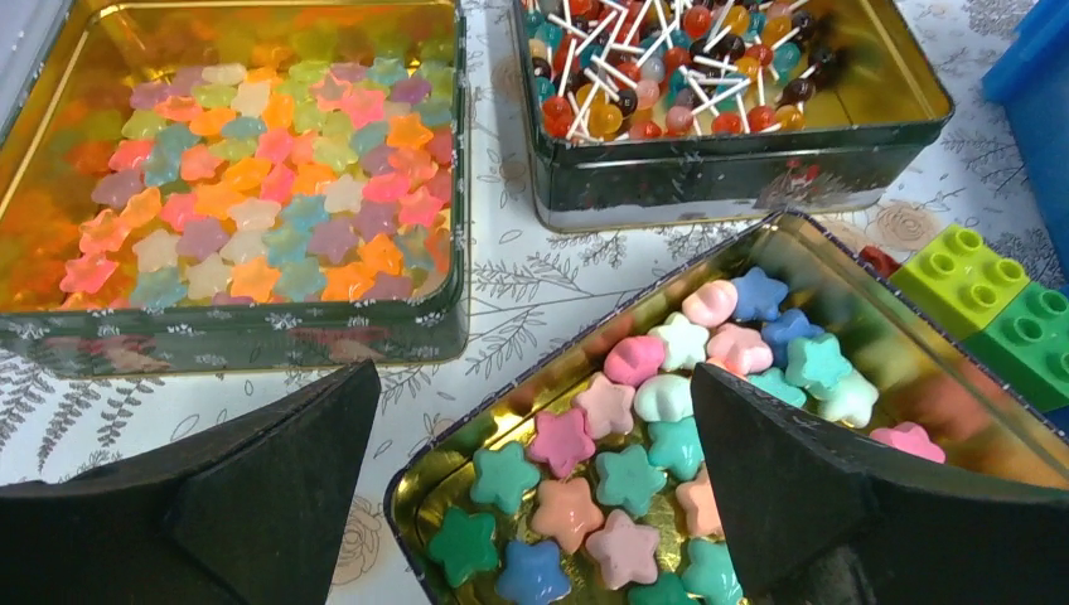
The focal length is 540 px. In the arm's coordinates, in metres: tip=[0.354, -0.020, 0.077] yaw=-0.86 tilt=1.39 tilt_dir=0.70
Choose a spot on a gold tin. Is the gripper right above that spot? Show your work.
Gold tin: pixel (941, 391)
Spot straight below the gripper: (528, 429)
Offset right in the picture ≈ 0.141 m
Offset up in the picture ≈ 0.007 m
Picture right, in the arm's axes = (cos(yaw), sin(yaw)) = (cos(-0.86), sin(-0.86)) = (0.652, -0.758)
Picture up, in the arm's axes = (-sin(yaw), cos(yaw)) = (0.758, 0.652)
Move = offset right × picture right + offset up × picture up = 0.141 × (0.652, -0.758) + 0.007 × (0.758, 0.652) = (0.097, -0.102) m
Target = tip + move = (0.354, -0.020) + (0.097, -0.102) = (0.451, -0.122) m
Length of the move = √(0.097² + (-0.102)²) = 0.141 m
Lined up (within 0.02 m)? 0.141 ≥ 0.02, so no
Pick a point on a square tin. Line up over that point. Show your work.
Square tin: pixel (822, 169)
Spot straight below the gripper: (528, 429)
Offset right in the picture ≈ 0.125 m
Offset up in the picture ≈ 0.106 m
Picture right, in the arm's axes = (cos(yaw), sin(yaw)) = (cos(-0.86), sin(-0.86)) = (0.652, -0.758)
Picture up, in the arm's axes = (-sin(yaw), cos(yaw)) = (0.758, 0.652)
Move = offset right × picture right + offset up × picture up = 0.125 × (0.652, -0.758) + 0.106 × (0.758, 0.652) = (0.162, -0.026) m
Target = tip + move = (0.354, -0.020) + (0.162, -0.026) = (0.516, -0.046) m
Length of the move = √(0.162² + (-0.026)²) = 0.164 m
Lined up before the move (within 0.02 m)? 0.164 ≥ 0.02, so no
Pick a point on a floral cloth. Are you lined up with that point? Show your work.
Floral cloth: pixel (551, 280)
Spot straight below the gripper: (528, 429)
Offset right in the picture ≈ 0.010 m
Offset up in the picture ≈ 0.070 m
Picture right, in the arm's axes = (cos(yaw), sin(yaw)) = (cos(-0.86), sin(-0.86)) = (0.652, -0.758)
Picture up, in the arm's axes = (-sin(yaw), cos(yaw)) = (0.758, 0.652)
Move = offset right × picture right + offset up × picture up = 0.010 × (0.652, -0.758) + 0.070 × (0.758, 0.652) = (0.060, 0.038) m
Target = tip + move = (0.354, -0.020) + (0.060, 0.038) = (0.414, 0.018) m
Length of the move = √(0.060² + 0.038²) = 0.071 m
Lined up (within 0.02 m)? 0.071 ≥ 0.02, so no
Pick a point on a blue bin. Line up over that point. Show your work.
Blue bin: pixel (1026, 81)
Spot straight below the gripper: (528, 429)
Offset right in the picture ≈ 0.254 m
Offset up in the picture ≈ 0.179 m
Picture right, in the arm's axes = (cos(yaw), sin(yaw)) = (cos(-0.86), sin(-0.86)) = (0.652, -0.758)
Picture up, in the arm's axes = (-sin(yaw), cos(yaw)) = (0.758, 0.652)
Move = offset right × picture right + offset up × picture up = 0.254 × (0.652, -0.758) + 0.179 × (0.758, 0.652) = (0.301, -0.076) m
Target = tip + move = (0.354, -0.020) + (0.301, -0.076) = (0.655, -0.096) m
Length of the move = √(0.301² + (-0.076)²) = 0.310 m
Lined up before the move (within 0.02 m)? 0.310 ≥ 0.02, so no
